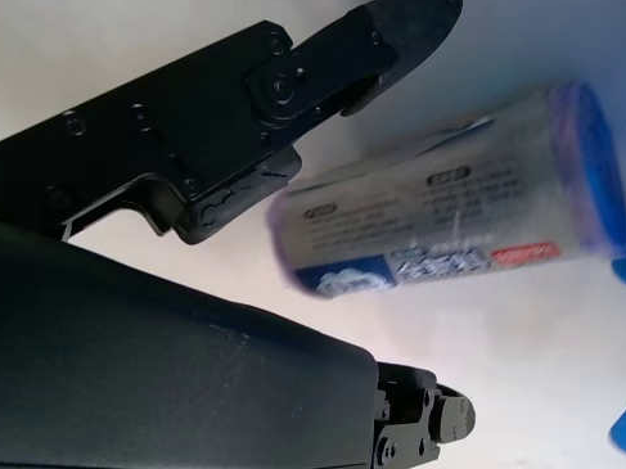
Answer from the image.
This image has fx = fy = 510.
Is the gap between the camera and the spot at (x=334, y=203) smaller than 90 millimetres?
No.

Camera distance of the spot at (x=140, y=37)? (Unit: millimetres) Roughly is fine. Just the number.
193

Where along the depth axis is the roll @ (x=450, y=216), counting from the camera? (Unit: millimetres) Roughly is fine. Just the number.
142

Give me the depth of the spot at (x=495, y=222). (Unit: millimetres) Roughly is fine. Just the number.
135

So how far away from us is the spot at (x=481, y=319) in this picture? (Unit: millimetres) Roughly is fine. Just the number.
222

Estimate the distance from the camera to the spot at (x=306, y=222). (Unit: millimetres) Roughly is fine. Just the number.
177

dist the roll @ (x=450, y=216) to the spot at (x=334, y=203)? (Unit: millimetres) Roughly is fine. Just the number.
42

